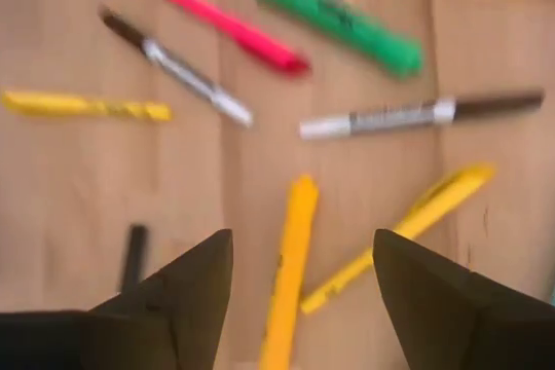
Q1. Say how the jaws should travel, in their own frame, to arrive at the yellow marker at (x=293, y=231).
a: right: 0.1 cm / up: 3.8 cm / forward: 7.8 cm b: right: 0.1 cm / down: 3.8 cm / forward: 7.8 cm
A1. b

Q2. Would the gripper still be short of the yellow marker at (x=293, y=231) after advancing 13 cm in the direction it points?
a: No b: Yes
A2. a

